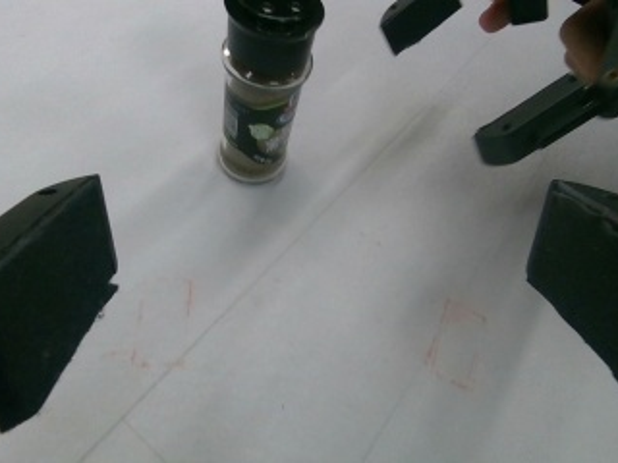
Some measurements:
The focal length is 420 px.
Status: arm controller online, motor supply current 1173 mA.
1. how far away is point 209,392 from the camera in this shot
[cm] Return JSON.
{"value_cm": 18.8}
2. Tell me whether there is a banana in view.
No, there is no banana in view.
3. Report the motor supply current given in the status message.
1173 mA
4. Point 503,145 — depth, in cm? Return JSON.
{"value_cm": 16.8}
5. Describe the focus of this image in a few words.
Slightly soft and grainy
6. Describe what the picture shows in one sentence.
A small glass jar with a black cap and a dark label stands on a pale surface with faint reddish marks, with dark gripper jaws at the left and right edges and part of a hand near black objects at the upper right.
